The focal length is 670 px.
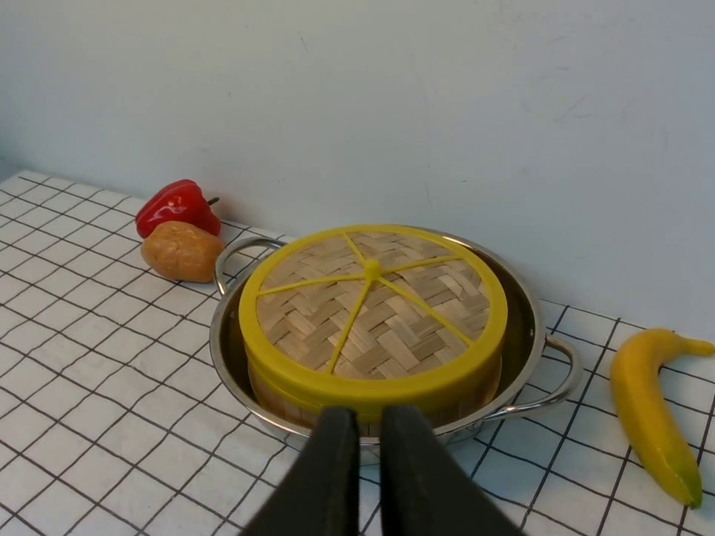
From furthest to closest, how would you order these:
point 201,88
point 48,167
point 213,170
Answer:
point 48,167, point 213,170, point 201,88

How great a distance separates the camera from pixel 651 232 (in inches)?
23.80

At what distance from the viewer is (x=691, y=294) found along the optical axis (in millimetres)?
618

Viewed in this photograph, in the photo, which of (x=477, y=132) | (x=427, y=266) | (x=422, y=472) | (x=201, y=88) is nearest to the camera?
(x=422, y=472)

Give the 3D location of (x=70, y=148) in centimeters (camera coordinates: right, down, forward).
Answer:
(-39.0, -16.2, 91.8)

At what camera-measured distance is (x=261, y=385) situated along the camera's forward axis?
1.712 ft

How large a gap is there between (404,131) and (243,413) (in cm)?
30.8

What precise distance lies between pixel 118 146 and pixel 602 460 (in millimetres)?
677

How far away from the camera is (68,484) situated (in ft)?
1.742

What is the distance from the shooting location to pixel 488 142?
631 millimetres

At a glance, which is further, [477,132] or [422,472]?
[477,132]

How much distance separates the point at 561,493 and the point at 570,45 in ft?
1.149

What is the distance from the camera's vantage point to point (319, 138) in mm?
714

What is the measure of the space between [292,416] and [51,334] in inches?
12.54

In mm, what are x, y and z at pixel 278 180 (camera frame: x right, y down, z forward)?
(-91, -100, 774)

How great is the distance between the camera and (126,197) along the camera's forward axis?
910 millimetres

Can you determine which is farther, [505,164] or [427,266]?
[505,164]

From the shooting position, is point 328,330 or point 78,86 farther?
point 78,86

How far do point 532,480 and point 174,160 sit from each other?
1.855 feet

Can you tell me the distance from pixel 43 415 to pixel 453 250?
0.392 metres

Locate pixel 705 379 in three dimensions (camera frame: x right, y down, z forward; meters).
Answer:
(0.300, 0.096, 0.590)

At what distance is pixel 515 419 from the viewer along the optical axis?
0.562 meters

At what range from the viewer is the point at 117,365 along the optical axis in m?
0.642
